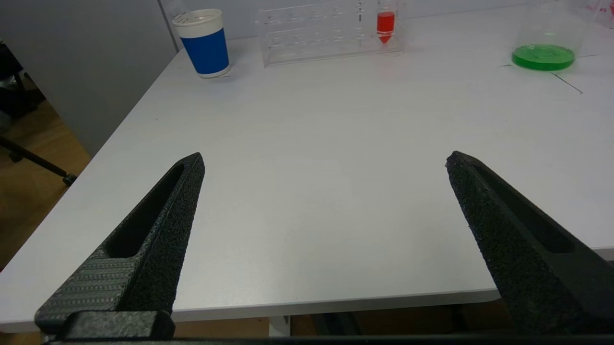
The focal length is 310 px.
**Give me the range from the camera to the spot at (362, 19). [cm] Round it. Number only.**
59

**What's the z-distance of the spot at (123, 248) from the camera (cm)? Round it. Number only.**
8

**I need to know: is the spot at (500, 136) nearer the camera than the spot at (535, 66) is? Return a boolean.**
True

**How far is the spot at (388, 291) from where the picture was taken (cm)? Round it. Number only.**
22

**Say the depth of the spot at (225, 121). [cm] Round it. Number only.**
42

**Distance from the spot at (500, 136) to the spot at (225, 121) (cm)? Round it. Number only.**
33

